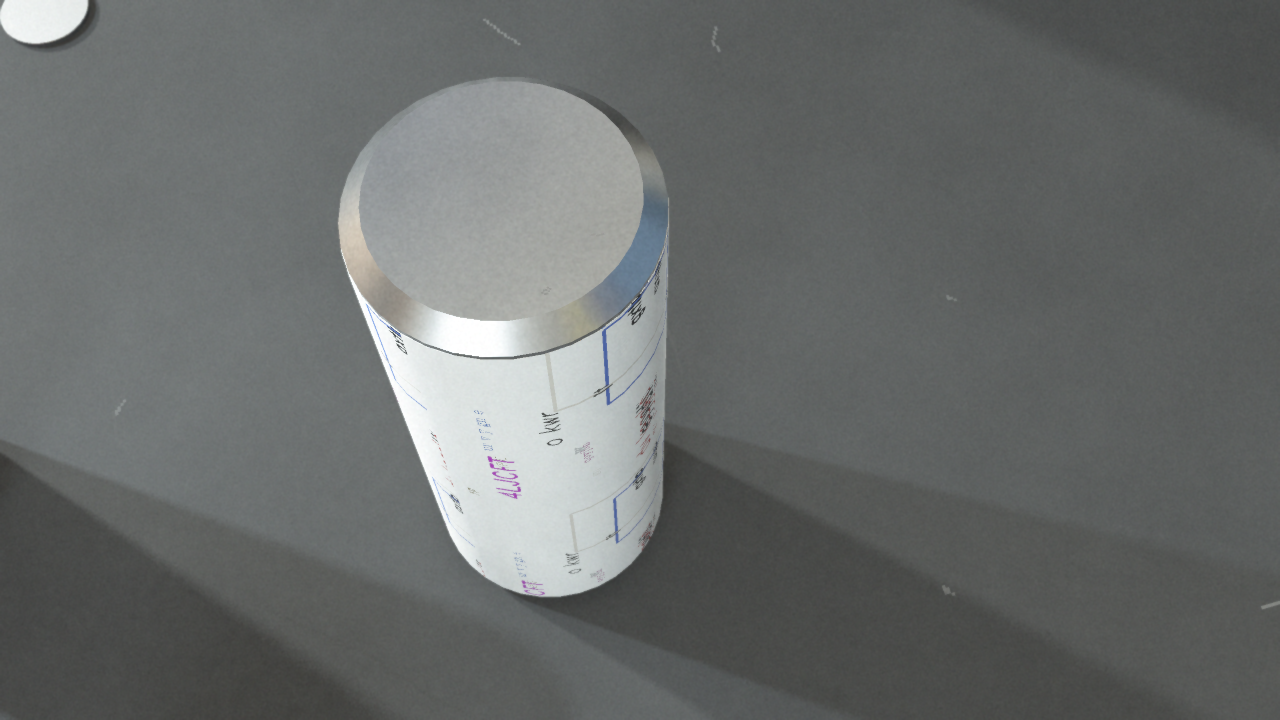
Operator: Which of the can at (521, 320) and the point at (840, 611) is at the front, depth-wise?
Robot: The can at (521, 320) is the nearer one.
Operator: Which of the point at (1109, 5) and the point at (843, 631) is at the front, depth-wise?
Robot: The point at (843, 631) is the nearer one.
Operator: Which of the point at (394, 360) and the point at (502, 517) is at the front, depth-wise?
Robot: The point at (394, 360) is the nearer one.
Operator: Which of the point at (436, 206) and the point at (949, 2) is at the front, depth-wise?
Robot: The point at (436, 206) is the nearer one.
